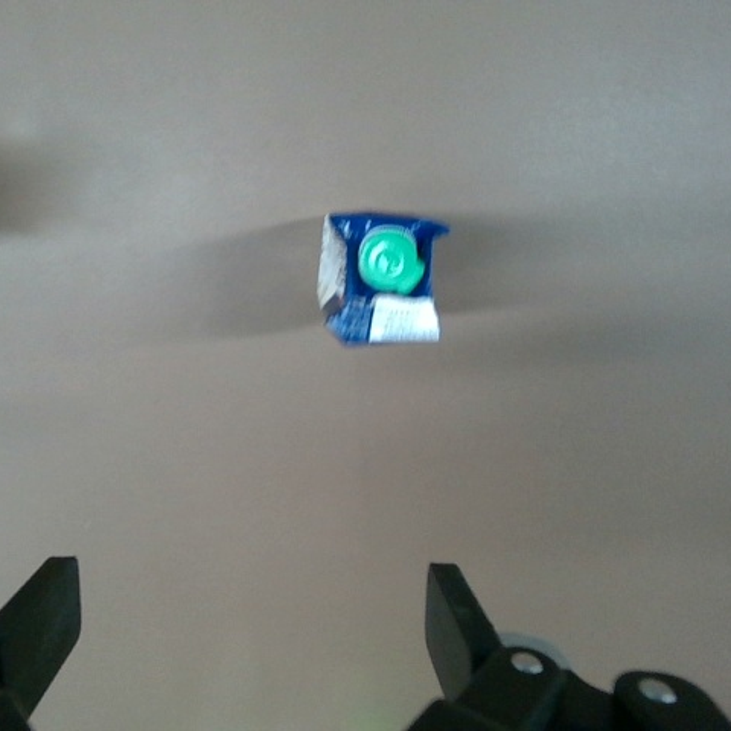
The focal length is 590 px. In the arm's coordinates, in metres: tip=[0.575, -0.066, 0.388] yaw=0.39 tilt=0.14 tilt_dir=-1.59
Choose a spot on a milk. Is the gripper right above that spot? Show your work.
Milk: at (381, 279)
Spot straight below the gripper: (304, 348)
Gap right in the picture ~ 0.051 m
Gap up in the picture ~ 0.074 m
Picture right, in the arm's axes = (cos(yaw), sin(yaw)) = (cos(0.39), sin(0.39)) = (0.925, 0.380)
Picture up, in the arm's axes = (-sin(yaw), cos(yaw)) = (-0.380, 0.925)
Move = gap right * picture right + gap up * picture up = 0.051 * (0.925, 0.380) + 0.074 * (-0.380, 0.925) = (0.019, 0.088) m
New position = tip + move = (0.575, -0.066) + (0.019, 0.088) = (0.594, 0.022) m
Length of the move = sqrt(0.019**2 + 0.088**2) = 0.090 m
Lined up (within 0.02 m)? 0.090 >= 0.02, so no
